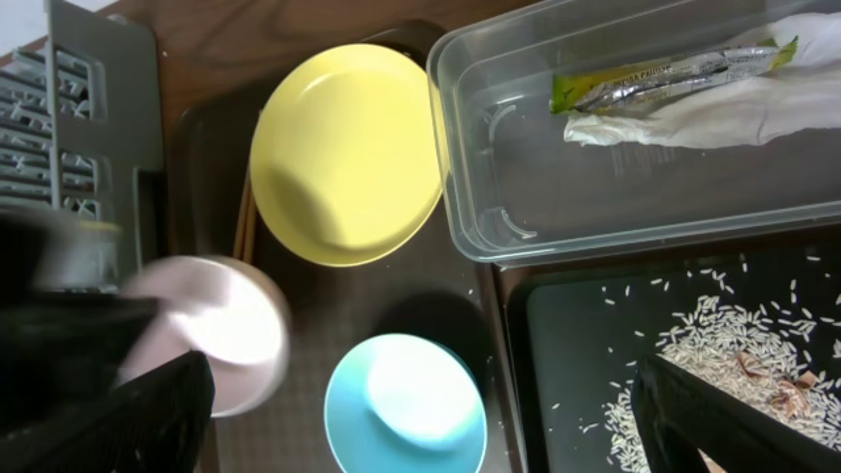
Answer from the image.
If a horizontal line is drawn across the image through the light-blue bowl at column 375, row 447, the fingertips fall above it.
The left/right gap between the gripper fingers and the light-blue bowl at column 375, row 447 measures 33 mm left.
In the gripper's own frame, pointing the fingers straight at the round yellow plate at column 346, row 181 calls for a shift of 63 mm left and 41 mm down.
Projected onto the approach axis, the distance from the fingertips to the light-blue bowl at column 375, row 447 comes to 159 mm.
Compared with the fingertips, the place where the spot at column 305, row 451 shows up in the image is lower.
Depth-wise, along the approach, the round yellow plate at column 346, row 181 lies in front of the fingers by 284 mm.
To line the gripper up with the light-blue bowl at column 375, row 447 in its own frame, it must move 215 mm down.
